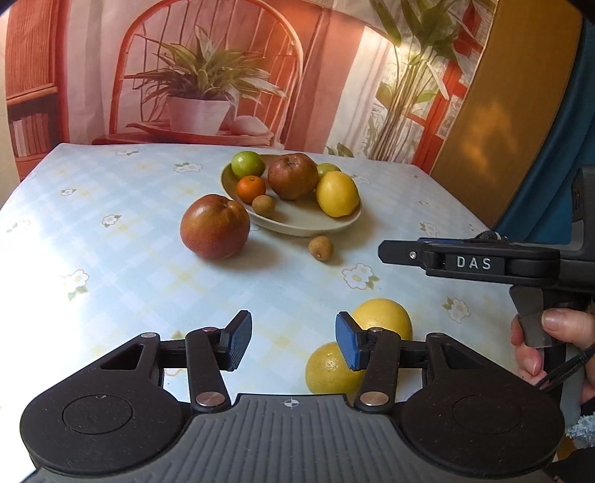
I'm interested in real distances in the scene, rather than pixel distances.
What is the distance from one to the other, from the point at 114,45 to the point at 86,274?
1.608 feet

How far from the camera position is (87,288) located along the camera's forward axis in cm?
20.7

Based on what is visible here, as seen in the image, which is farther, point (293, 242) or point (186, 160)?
point (186, 160)

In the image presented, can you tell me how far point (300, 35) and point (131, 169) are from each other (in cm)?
43.0

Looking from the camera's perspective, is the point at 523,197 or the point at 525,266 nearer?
the point at 525,266

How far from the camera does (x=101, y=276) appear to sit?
0.221 meters

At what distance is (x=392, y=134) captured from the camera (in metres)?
0.686

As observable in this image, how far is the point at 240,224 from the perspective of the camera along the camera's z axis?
255mm

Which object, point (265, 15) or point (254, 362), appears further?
point (265, 15)

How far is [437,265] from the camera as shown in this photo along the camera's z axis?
15.7 cm

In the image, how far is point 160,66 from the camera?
0.431 metres

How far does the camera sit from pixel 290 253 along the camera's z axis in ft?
1.008

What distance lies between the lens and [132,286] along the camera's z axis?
225 millimetres

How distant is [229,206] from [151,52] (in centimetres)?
44.8

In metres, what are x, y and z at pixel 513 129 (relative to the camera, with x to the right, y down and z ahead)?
(0.691, -0.378, 0.593)

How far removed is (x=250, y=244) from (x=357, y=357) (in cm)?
21.9

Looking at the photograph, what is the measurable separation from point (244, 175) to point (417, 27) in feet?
1.951

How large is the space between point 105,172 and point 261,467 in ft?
1.450

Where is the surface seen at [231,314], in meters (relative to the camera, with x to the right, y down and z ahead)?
(-0.051, 0.054, 0.232)

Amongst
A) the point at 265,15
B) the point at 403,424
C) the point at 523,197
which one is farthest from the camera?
the point at 523,197

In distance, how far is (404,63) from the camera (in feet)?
1.770

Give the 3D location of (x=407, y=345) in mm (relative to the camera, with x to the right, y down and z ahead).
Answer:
(44, 36, 94)

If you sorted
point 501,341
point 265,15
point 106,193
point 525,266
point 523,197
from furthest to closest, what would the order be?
point 523,197 > point 265,15 > point 106,193 > point 501,341 > point 525,266
